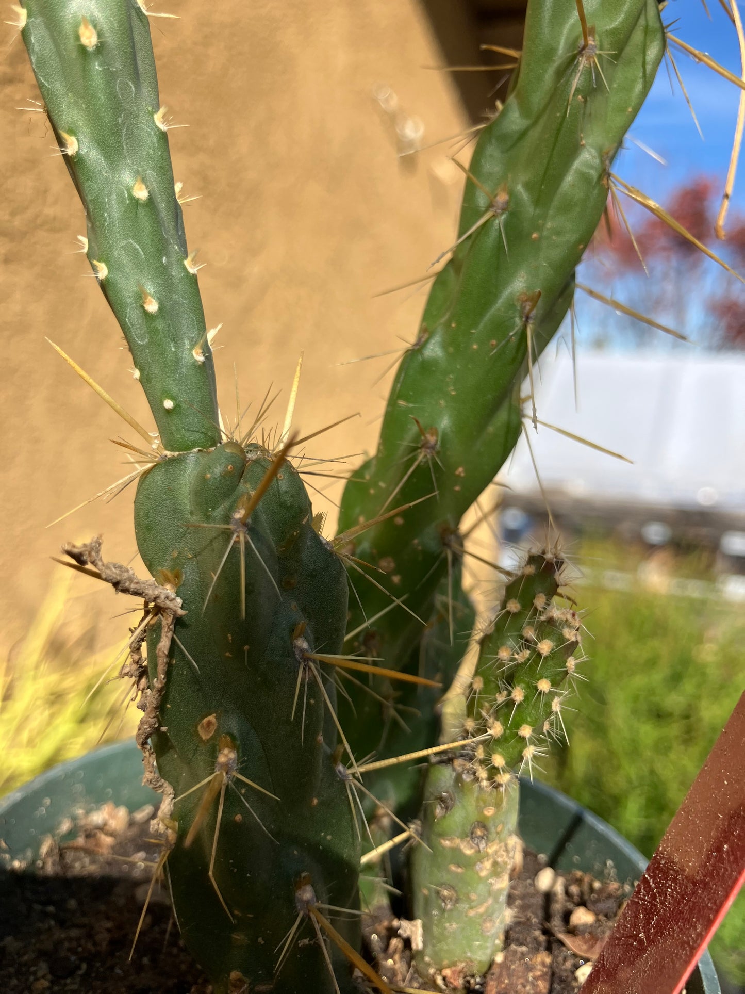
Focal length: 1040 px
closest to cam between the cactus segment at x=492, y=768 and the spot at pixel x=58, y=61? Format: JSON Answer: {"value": "spot at pixel x=58, y=61"}
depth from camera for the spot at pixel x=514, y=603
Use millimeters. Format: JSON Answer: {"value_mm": 234}
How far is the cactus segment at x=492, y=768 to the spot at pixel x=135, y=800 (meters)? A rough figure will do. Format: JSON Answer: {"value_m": 0.12}
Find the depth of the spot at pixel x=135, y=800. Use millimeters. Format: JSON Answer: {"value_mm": 309}
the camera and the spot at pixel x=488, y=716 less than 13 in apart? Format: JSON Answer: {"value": true}
